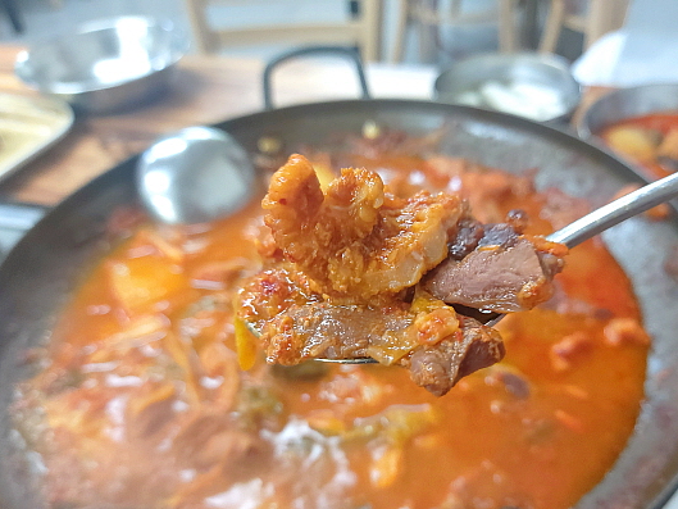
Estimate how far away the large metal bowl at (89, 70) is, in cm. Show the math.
Edges: (37, 90), (178, 34)
Real span ≈ 14.1 cm
Apparent span = sqrt((178 - 37)^2 + (90 - 34)^2) = 152 px
Focal length ≈ 590 px
Depth = focal length * real span / apparent span = 590 * 14.1 / 152 = 54.7 cm
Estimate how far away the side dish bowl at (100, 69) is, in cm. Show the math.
Edges: (31, 86), (174, 29)
Real span ≈ 14.4 cm
Apparent span = sqrt((174 - 31)^2 + (86 - 29)^2) = 154 px
Depth = focal length * real span / apparent span = 590 * 14.4 / 154 = 55.2 cm
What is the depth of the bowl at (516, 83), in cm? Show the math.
Edges: (441, 72), (579, 101)
Real span ≈ 11.0 cm
Apparent span = sqrt((579 - 441)^2 + (101 - 72)^2) = 141 px
Depth = focal length * real span / apparent span = 590 * 11.0 / 141 = 46.0 cm
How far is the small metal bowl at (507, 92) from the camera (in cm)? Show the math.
Edges: (441, 71), (579, 100)
Real span ≈ 11.0 cm
Apparent span = sqrt((579 - 441)^2 + (100 - 71)^2) = 141 px
Depth = focal length * real span / apparent span = 590 * 11.0 / 141 = 46.0 cm
